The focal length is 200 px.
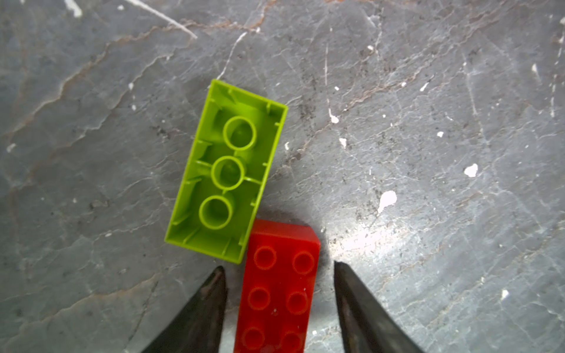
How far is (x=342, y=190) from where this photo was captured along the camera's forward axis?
107 mm

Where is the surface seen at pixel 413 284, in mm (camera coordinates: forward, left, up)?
(112, -74, -62)

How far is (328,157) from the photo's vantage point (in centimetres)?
10.6

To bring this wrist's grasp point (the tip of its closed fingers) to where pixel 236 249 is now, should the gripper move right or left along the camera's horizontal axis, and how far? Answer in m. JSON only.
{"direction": "left", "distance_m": 0.020}

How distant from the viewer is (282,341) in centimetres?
8.3

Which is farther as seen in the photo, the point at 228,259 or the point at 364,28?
the point at 364,28

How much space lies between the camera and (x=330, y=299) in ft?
0.357

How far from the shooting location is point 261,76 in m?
0.102

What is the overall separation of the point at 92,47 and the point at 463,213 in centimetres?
21.1

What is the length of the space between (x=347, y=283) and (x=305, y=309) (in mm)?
21

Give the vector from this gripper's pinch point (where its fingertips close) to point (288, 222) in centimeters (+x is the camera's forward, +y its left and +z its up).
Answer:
(1.1, -0.4, 2.3)

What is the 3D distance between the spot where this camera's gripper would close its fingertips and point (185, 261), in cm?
5.0

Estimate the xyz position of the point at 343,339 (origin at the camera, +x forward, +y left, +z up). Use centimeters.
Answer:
(8.7, -2.7, -7.1)

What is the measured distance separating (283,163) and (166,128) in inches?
2.42

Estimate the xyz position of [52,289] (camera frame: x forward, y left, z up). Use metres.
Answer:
(0.098, 0.114, -0.057)

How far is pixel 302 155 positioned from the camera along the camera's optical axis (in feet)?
0.343

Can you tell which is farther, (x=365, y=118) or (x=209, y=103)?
(x=365, y=118)

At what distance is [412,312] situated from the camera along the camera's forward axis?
113 millimetres

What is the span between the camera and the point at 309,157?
0.344 feet

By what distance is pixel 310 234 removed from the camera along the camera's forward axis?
3.74 inches

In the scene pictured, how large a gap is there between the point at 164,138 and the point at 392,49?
0.127m

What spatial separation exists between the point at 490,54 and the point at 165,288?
0.694ft

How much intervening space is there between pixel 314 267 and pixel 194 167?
6.6cm

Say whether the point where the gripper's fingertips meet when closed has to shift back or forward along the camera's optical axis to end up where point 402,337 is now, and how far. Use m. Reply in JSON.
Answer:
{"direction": "back", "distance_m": 0.038}
